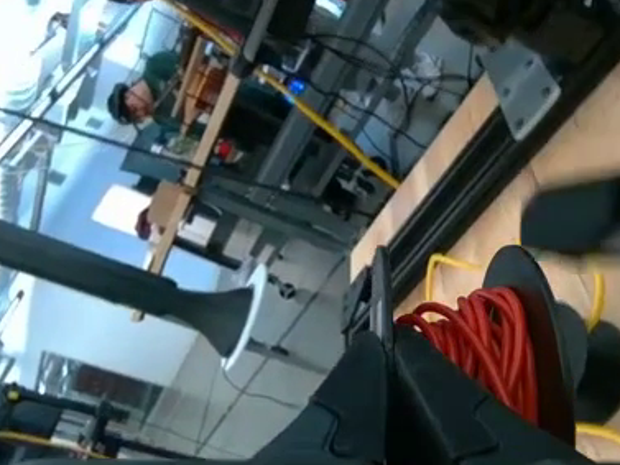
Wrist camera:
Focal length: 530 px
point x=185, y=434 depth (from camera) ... 14ft
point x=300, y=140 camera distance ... 8ft
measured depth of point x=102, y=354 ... 15ft
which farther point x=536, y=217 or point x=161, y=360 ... point x=161, y=360
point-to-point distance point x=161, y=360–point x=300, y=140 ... 10ft
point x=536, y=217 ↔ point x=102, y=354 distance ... 16ft
